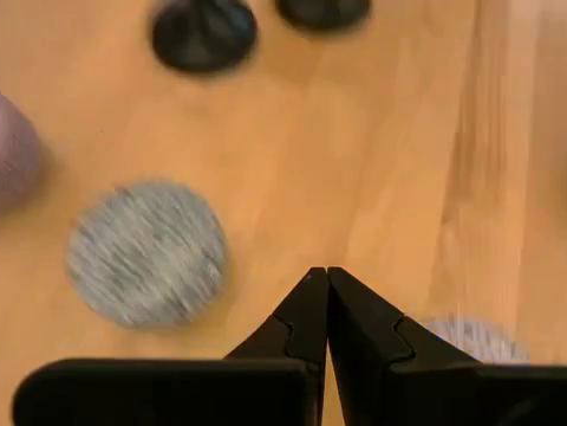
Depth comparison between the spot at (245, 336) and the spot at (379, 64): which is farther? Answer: spot at (379, 64)
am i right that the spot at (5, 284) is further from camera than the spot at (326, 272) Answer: yep
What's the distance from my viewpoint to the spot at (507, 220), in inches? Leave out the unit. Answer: 8.4
